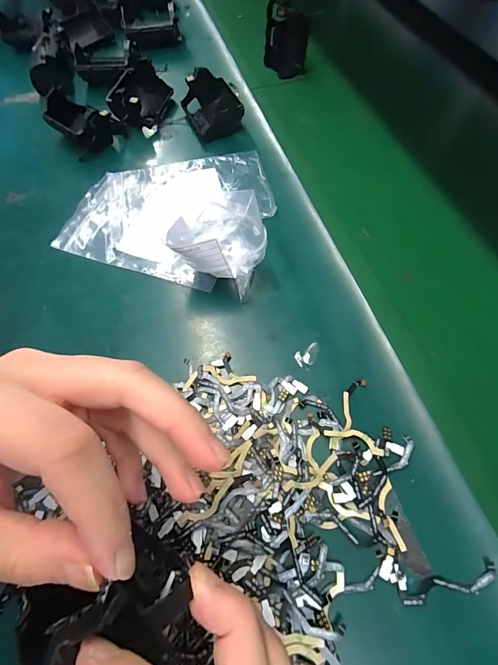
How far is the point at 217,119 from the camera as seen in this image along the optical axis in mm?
350

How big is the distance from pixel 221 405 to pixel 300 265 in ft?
0.43

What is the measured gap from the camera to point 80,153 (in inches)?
14.10

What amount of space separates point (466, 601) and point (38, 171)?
0.48 meters

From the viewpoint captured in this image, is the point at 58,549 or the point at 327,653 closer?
the point at 58,549

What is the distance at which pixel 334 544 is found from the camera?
8.22 inches

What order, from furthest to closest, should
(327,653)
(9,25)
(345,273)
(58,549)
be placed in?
(9,25), (345,273), (327,653), (58,549)

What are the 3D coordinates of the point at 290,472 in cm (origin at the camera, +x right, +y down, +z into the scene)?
(2.5, 8.2, 21.8)

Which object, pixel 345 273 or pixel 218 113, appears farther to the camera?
pixel 218 113

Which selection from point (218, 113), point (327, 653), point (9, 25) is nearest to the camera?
point (327, 653)

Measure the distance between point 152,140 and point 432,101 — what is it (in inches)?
17.46

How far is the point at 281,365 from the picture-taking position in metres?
0.25

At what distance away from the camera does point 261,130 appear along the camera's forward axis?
1.191 ft

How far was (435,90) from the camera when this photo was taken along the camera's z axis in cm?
50.6

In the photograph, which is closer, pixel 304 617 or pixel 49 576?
pixel 49 576

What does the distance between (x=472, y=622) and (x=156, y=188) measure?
377 mm

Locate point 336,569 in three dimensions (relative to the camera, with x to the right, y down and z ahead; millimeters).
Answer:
(47, 126, 202)

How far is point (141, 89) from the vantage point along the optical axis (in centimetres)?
39.3

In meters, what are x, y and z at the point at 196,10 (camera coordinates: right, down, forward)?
(-0.082, -0.496, 0.500)

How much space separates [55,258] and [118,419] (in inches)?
8.48

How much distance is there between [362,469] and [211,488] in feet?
0.30

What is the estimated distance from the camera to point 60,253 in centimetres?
30.7

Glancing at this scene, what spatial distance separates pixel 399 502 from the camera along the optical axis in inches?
8.49
